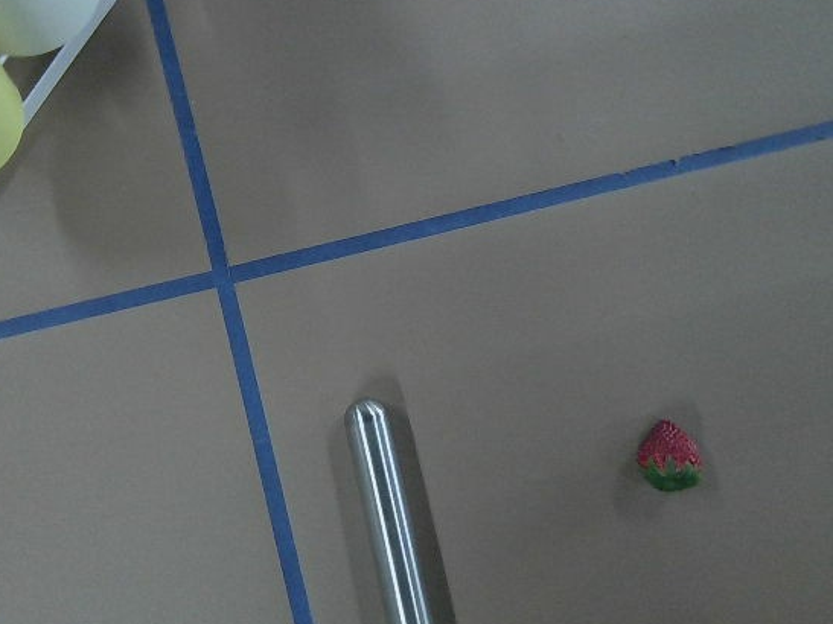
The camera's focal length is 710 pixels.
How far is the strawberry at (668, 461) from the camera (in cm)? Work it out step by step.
Actual size ≈ 3.1 cm
Opposite edges: (649, 481), (691, 439)
Size in the image = √((691 − 649)² + (481 − 439)²) = 59 px
Depth = focal length × actual size ÷ size in the image = 710 × 3.1 ÷ 59 = 37.3 cm
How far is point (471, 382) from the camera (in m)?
0.39
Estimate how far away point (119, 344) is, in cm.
39.0
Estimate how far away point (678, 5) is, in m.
0.41
